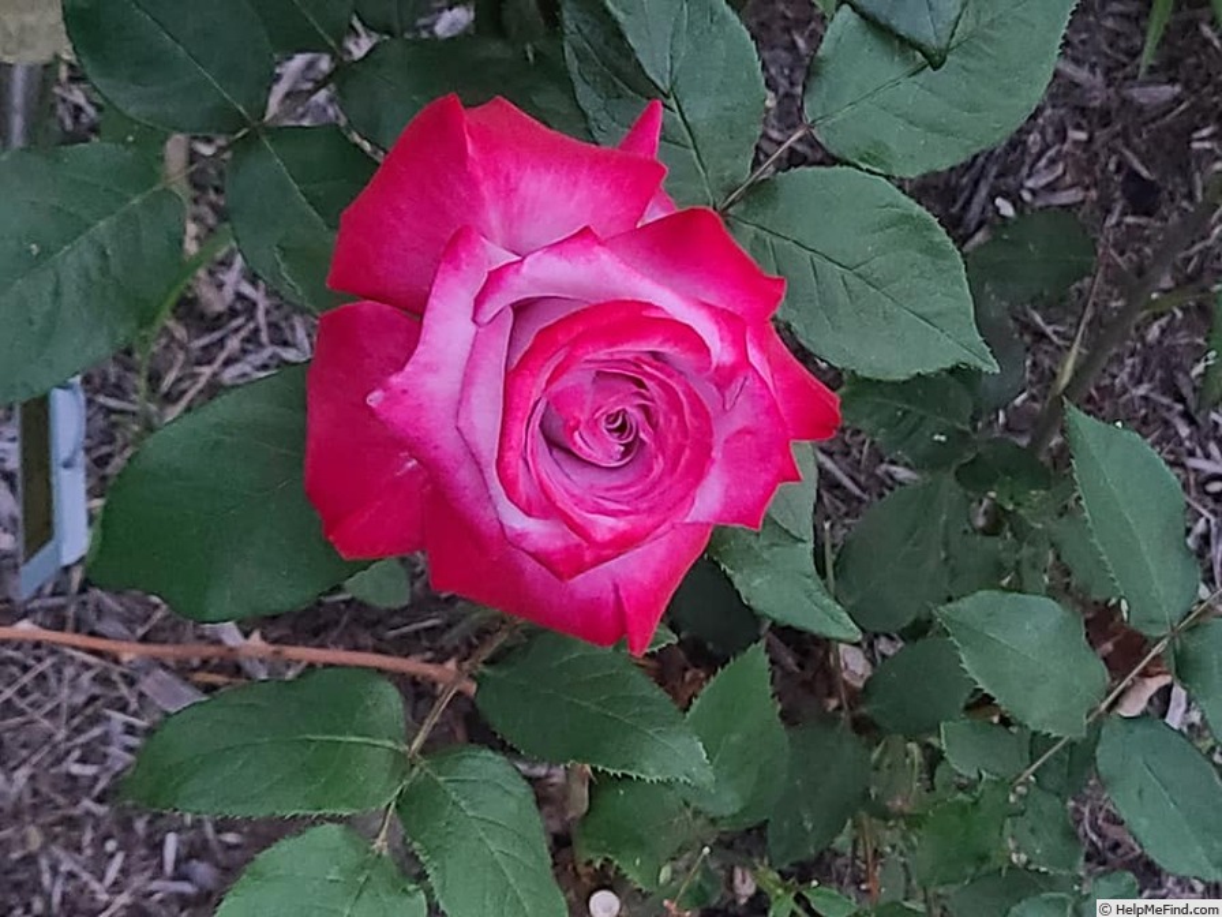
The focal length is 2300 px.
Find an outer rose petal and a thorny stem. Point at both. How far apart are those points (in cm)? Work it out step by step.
Outer rose petal: at (480, 197), depth ≈ 40.7 cm
Thorny stem: at (435, 719), depth ≈ 51.8 cm
Gap across the image ≈ 10.6 cm
Depth gap = 51.8 − 40.7 = 11.1 cm
Straight-line distance = √(gap across the image² + depth gap²) = √(10.6² + 11.1²) = 15.3 cm
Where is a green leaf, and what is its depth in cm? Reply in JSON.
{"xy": [278, 748], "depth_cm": 48.2}
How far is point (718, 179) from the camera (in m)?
0.473
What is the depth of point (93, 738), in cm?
75.8
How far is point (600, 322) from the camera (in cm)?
38.2
